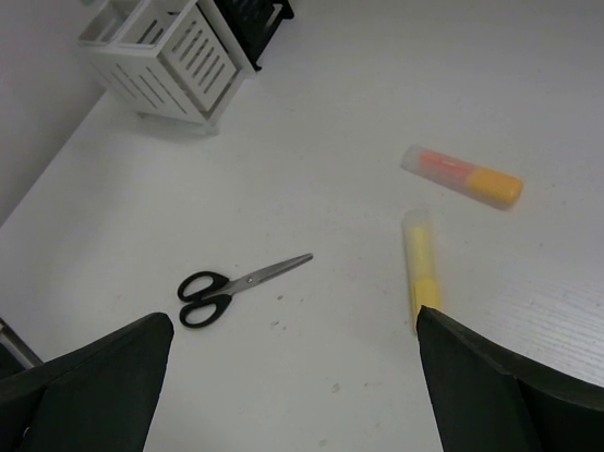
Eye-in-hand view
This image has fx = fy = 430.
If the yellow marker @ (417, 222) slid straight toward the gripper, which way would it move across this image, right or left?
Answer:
left
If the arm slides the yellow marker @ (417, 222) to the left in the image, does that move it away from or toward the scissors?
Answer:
toward
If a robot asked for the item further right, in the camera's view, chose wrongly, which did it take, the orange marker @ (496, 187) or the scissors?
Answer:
the scissors
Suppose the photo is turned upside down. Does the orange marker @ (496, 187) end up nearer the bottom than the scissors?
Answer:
yes
